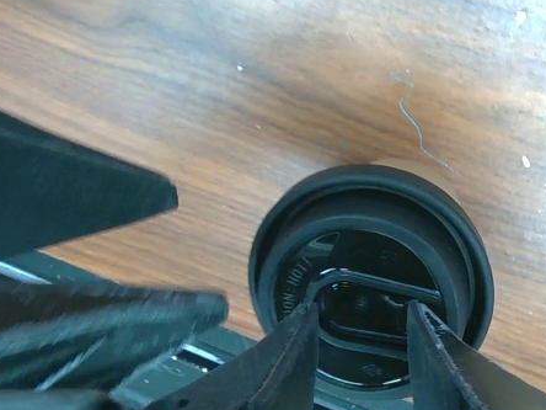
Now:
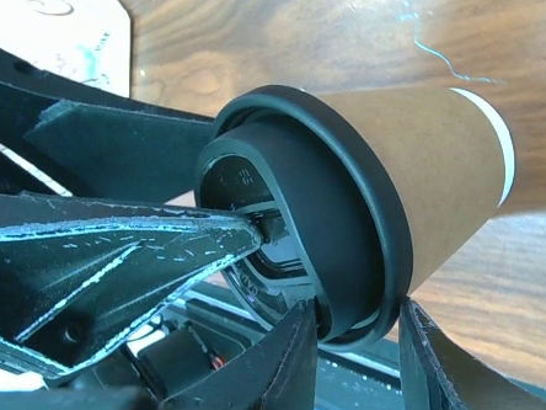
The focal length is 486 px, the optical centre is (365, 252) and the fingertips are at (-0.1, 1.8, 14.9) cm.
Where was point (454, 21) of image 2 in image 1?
[443, 110]
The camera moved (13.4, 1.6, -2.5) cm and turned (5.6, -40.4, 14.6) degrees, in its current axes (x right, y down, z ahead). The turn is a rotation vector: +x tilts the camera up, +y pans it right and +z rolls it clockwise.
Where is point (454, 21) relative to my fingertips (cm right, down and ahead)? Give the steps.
In image 1: (443, 110)
Lens distortion: small
Corrected for the turn = (443, 110) rotated by (-5.6, 40.4, -14.6) degrees = (853, 32)
Disparity in x = 853 − 454 = 399 px
Pixels from centre = 853 − 365 = 488 px
Depth = (focal length × move right − pixels from centre × move ahead) ÷ disparity = (486 × 13.4 − 488 × (-2.5)) ÷ 399 = (6512.4 − (-1220)) ÷ 399 = 7732.4 ÷ 399 = 19.4 cm
Right of the camera = (x − centre x) × depth ÷ focal length = (454 − 365) × 19.4 ÷ 486 = 3.6 cm
Down from the camera = (y − centre y) × depth ÷ focal length = (21 − 252) × 19.4 ÷ 486 = -9.2 cm
Offset = (right, down, depth) − fingertips = (3.6, -9.2, 19.4) − (-0.1, 1.8, 14.9) = (3.7, -11.0, 4.5) cm
Is that point where the fingertips would close? no
